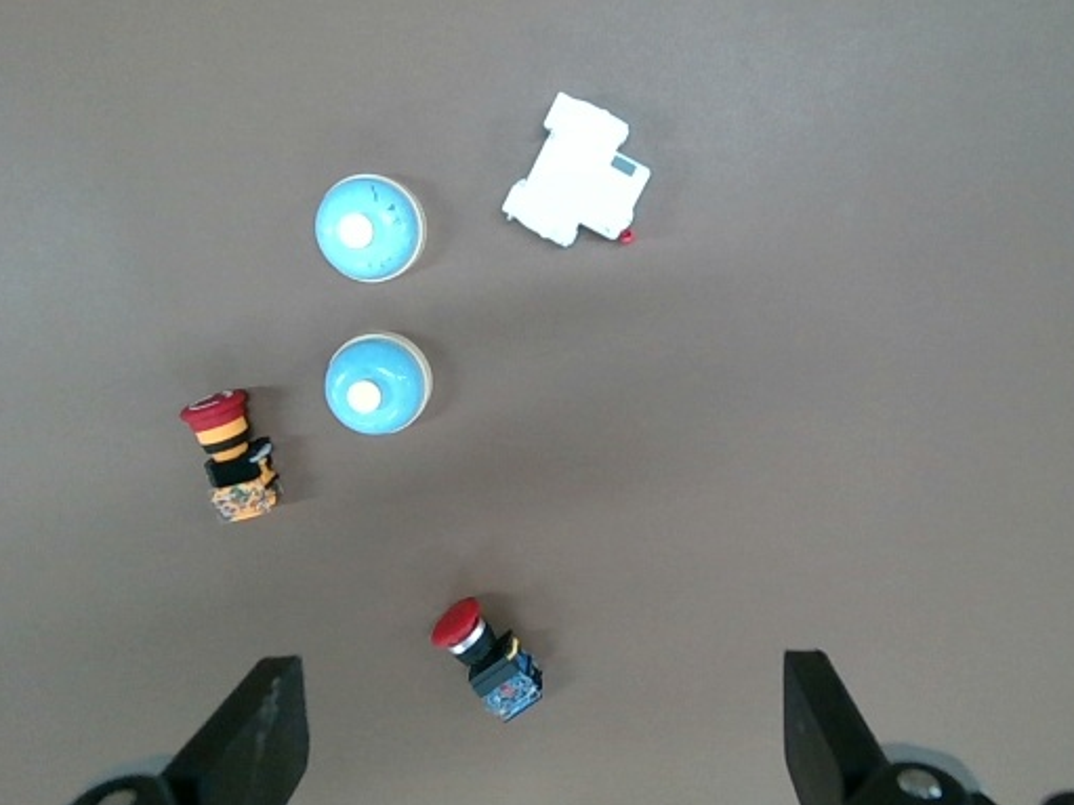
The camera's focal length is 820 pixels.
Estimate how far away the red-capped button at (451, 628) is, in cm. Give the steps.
Physical size: about 3.8 cm
Opposite edges: (435, 645), (478, 602)
Apparent size = sqrt((478 - 435)^2 + (645 - 602)^2) = 61 px
Depth = focal length * physical size / apparent size = 820 * 3.8 / 61 = 51.1 cm
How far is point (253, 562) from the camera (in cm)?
54.2
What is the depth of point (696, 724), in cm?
57.1
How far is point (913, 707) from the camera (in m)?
0.57
